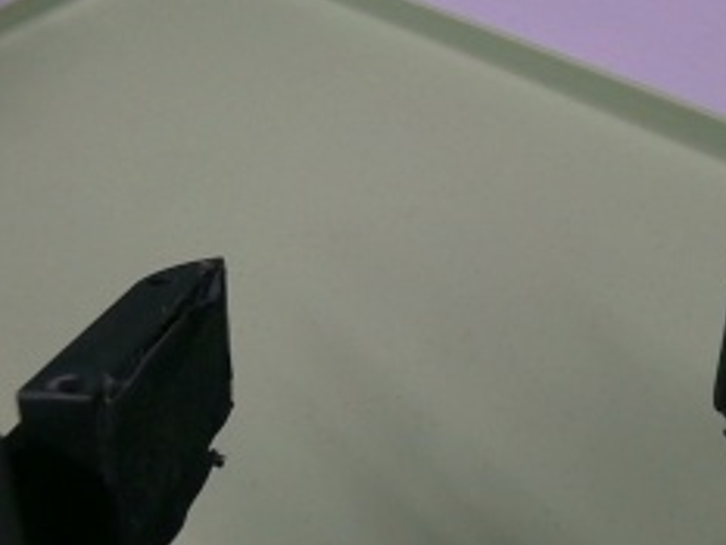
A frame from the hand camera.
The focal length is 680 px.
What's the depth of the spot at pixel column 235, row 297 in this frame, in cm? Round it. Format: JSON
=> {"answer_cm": 20}
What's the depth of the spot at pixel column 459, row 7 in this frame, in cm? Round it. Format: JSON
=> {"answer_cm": 29}
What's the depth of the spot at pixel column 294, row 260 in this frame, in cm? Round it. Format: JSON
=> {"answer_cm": 21}
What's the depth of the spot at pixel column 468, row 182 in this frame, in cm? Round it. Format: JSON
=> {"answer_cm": 22}
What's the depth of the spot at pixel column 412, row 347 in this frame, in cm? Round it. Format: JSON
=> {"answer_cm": 18}
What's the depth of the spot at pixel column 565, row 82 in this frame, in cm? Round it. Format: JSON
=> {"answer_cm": 24}
